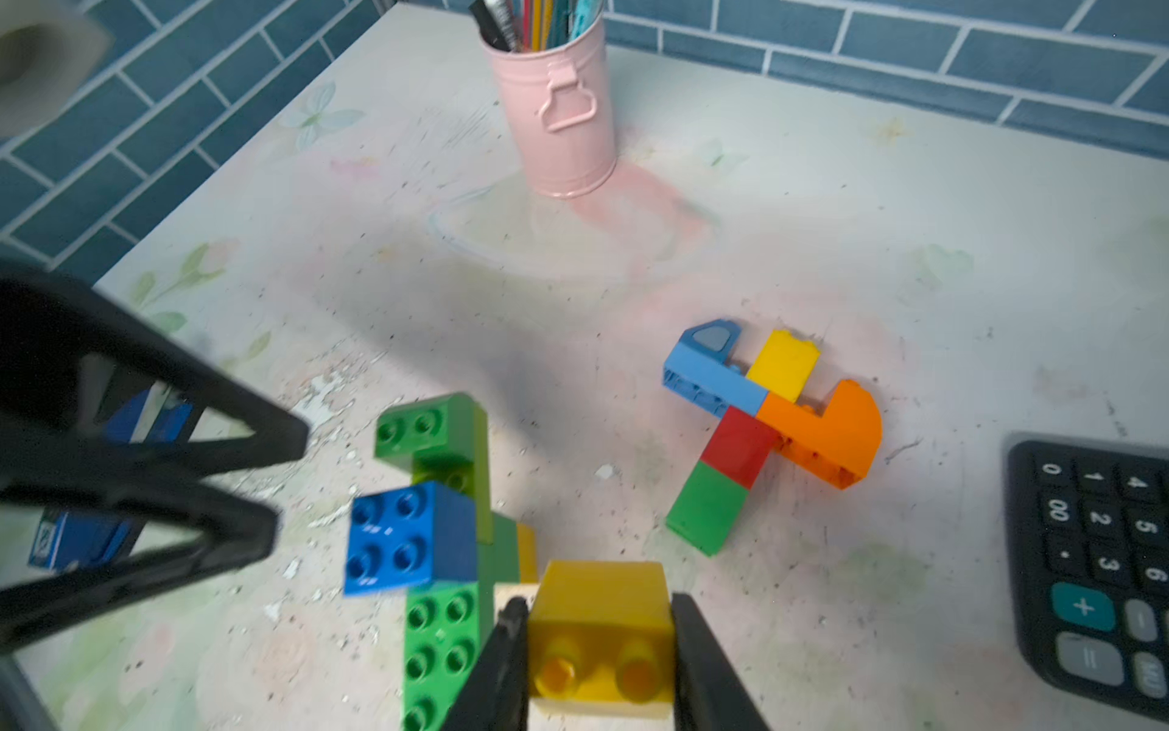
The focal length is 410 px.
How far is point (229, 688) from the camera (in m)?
0.259
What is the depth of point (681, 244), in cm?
35.4
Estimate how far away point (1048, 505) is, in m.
0.227
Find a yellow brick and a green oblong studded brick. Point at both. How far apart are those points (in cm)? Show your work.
Yellow brick: at (789, 356), depth ≈ 26.4 cm
Green oblong studded brick: at (712, 498), depth ≈ 23.5 cm
Difference across the image ≈ 9.6 cm
Depth difference = 26.4 - 23.5 = 2.9 cm
Total distance = √(difference across the image² + depth difference²) = √(9.6² + 2.9²) = 10.0 cm
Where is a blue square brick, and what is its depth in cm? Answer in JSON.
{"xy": [411, 526], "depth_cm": 14.4}
